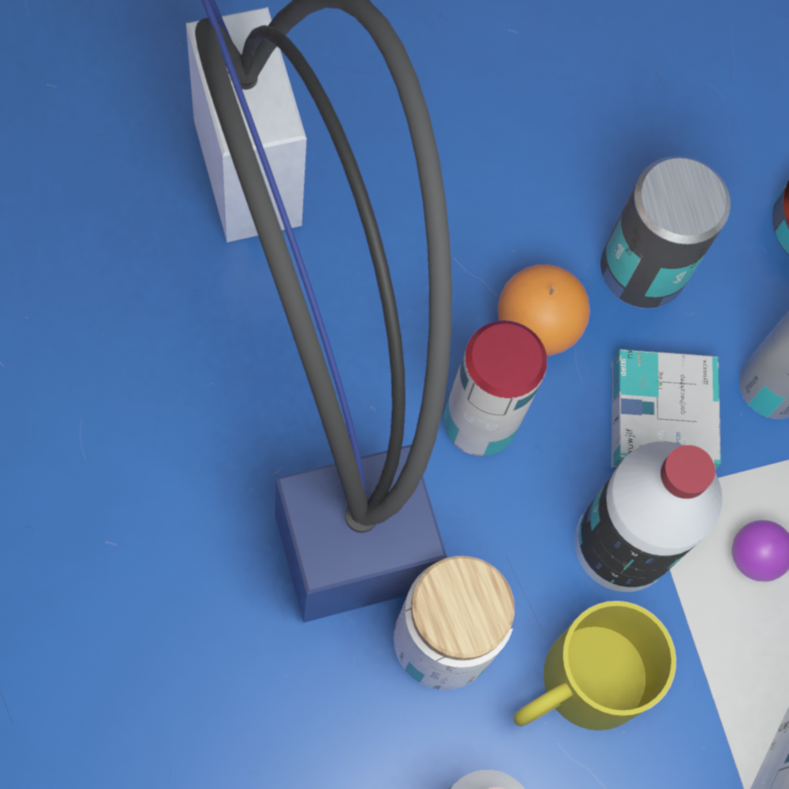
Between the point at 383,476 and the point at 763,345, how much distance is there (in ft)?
1.038

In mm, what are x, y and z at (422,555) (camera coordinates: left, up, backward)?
(-18, -101, -987)

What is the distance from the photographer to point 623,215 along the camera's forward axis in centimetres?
109.1

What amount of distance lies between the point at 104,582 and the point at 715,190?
1.615 feet

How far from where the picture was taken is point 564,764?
3.433 feet

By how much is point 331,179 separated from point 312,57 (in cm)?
10.5

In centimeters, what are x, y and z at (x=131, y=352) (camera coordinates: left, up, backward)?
(18.8, 3.0, -111.8)

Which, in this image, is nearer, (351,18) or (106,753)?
(106,753)

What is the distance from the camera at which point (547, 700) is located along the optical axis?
0.993m

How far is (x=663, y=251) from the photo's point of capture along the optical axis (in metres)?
1.066

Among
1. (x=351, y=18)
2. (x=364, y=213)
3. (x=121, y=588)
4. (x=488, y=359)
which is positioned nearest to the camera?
(x=364, y=213)

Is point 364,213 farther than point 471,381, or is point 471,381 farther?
point 471,381

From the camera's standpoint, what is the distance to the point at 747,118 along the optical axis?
4.011ft

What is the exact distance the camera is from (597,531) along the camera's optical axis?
3.367 feet

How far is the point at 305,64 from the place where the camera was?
87.4cm

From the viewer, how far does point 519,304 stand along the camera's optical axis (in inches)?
43.16

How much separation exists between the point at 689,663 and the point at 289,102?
46.8 centimetres
